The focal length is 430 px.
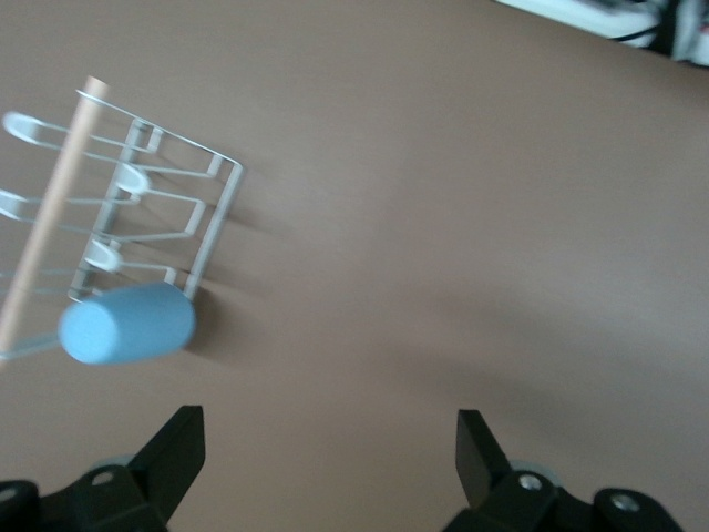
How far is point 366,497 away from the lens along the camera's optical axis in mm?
495

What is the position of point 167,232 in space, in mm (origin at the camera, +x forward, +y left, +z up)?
(498, 221, 45)

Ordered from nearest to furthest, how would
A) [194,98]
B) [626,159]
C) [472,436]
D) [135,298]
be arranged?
[472,436] → [135,298] → [626,159] → [194,98]

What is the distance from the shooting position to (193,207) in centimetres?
49.4

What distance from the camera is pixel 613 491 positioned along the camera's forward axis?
0.103 metres

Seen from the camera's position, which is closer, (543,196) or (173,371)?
(543,196)

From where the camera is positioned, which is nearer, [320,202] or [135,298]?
[135,298]

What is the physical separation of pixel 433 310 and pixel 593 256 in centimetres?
18.1

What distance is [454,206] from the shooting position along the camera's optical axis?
0.469 m

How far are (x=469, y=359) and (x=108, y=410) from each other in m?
0.435

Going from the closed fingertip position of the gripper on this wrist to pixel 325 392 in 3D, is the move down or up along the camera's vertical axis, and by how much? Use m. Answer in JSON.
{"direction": "down", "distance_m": 0.078}

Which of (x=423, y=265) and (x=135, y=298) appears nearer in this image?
(x=135, y=298)

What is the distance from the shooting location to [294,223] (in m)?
0.484

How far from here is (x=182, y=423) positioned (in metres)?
0.134

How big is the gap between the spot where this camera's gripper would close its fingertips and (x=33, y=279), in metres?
0.310

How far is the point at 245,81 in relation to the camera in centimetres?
48.0

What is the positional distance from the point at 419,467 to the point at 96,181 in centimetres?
50.2

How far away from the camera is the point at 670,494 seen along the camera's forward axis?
18.41 inches

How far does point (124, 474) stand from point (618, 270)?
0.493m

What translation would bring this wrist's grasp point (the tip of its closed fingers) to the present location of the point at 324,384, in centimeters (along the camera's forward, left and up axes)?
(32.8, 2.9, -6.7)

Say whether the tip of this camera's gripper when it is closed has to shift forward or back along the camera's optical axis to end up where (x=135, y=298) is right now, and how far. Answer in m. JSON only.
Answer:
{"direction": "forward", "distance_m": 0.220}

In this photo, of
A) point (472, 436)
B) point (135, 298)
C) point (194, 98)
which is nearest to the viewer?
point (472, 436)

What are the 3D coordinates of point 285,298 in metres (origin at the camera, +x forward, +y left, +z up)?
(0.490, 0.083, -0.032)

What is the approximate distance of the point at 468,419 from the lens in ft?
0.464

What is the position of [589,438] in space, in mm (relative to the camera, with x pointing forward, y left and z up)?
(472, -257, -185)

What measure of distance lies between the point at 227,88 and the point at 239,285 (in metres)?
0.223

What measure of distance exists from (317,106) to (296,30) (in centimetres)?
8.8
